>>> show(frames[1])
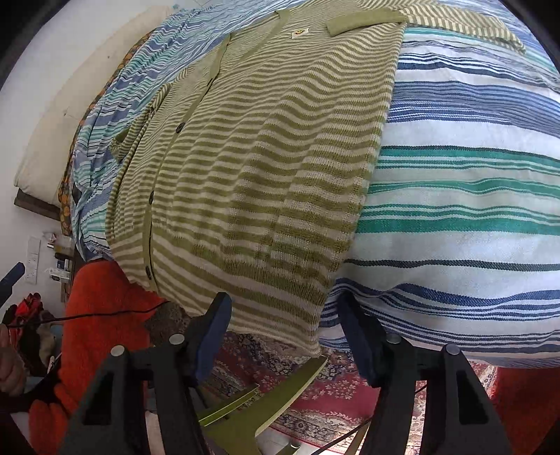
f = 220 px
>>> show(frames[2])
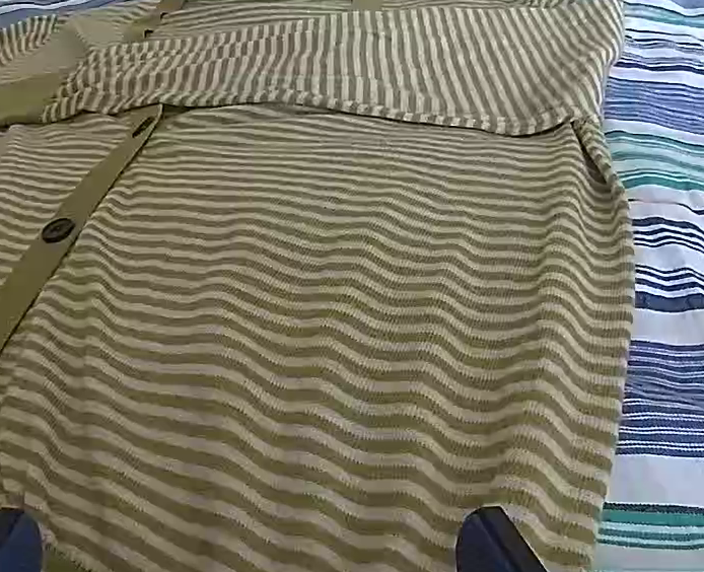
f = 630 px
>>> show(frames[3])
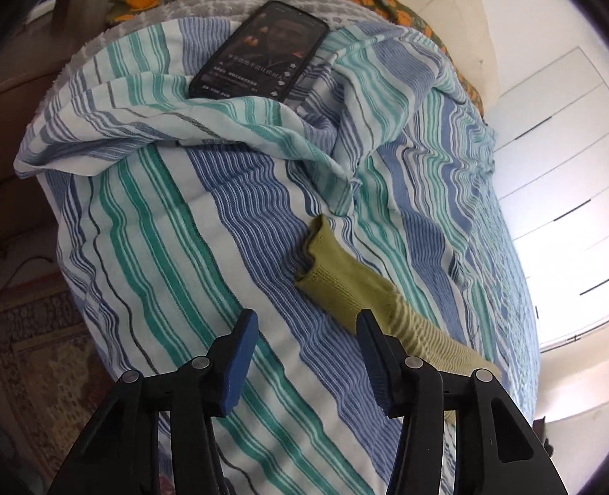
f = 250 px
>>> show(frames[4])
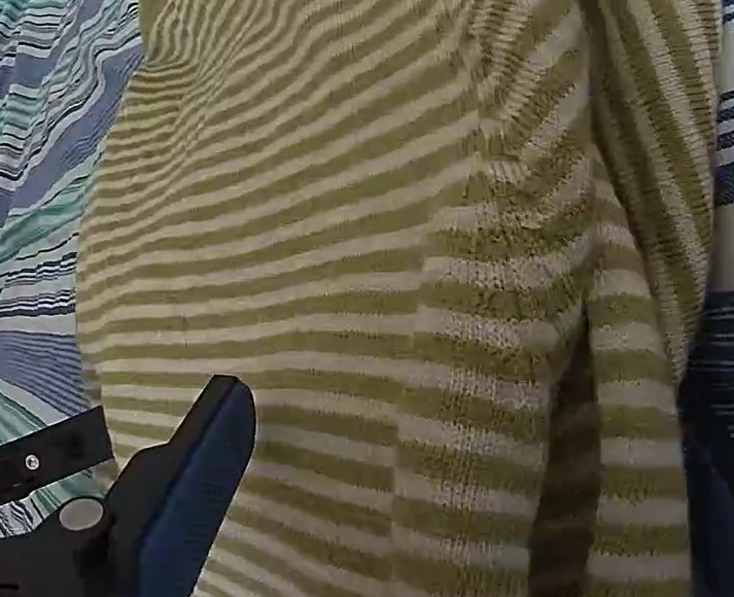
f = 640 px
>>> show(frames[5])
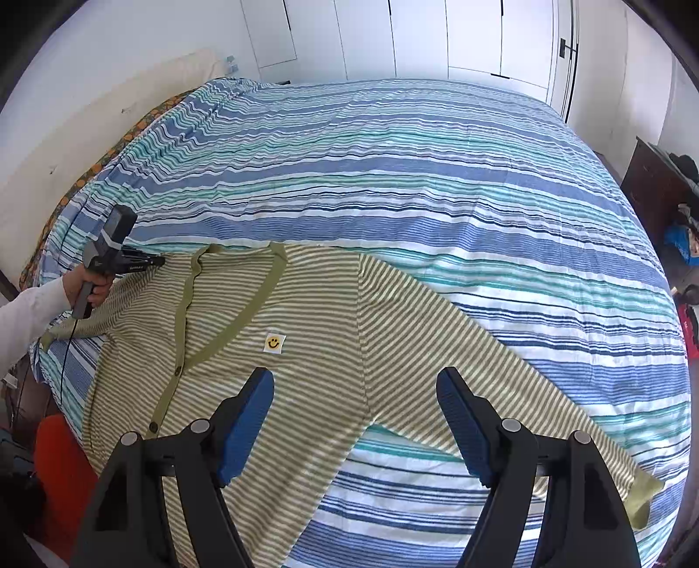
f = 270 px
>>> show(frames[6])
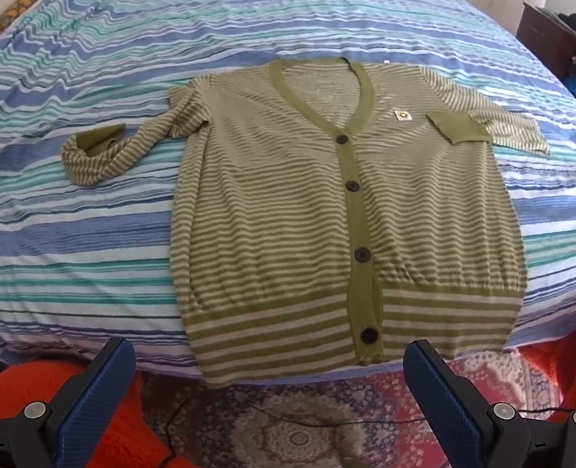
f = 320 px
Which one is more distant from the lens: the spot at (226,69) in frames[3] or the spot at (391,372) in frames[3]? The spot at (226,69) in frames[3]
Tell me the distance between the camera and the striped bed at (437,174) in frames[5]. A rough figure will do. 442 mm
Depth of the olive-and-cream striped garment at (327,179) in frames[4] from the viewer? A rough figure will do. 131 mm
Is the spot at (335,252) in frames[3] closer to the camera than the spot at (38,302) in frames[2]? Yes
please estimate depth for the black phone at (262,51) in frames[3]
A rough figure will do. 170 mm
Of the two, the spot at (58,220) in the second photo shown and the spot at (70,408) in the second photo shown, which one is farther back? The spot at (58,220) in the second photo shown
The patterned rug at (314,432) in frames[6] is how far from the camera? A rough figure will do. 592 mm
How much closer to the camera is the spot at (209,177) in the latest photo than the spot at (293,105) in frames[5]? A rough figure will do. 531 mm
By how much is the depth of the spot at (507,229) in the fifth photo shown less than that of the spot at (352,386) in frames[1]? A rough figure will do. 109 mm
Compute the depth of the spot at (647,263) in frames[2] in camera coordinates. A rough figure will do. 212 mm
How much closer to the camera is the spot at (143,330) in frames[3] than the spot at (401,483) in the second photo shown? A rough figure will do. 45 mm
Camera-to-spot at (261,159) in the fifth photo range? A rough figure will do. 611 mm
